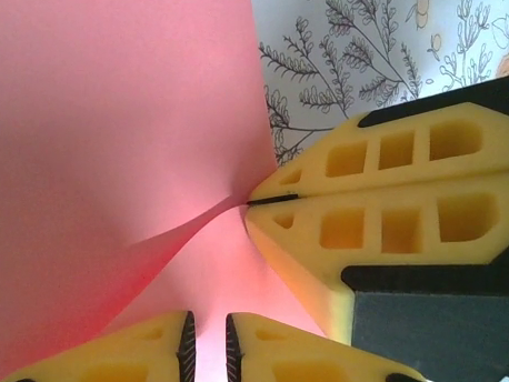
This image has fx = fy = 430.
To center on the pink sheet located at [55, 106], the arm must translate left.
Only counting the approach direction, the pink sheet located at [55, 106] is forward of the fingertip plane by 0.012 metres.
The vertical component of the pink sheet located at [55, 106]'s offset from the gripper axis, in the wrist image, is 0.047 metres up.
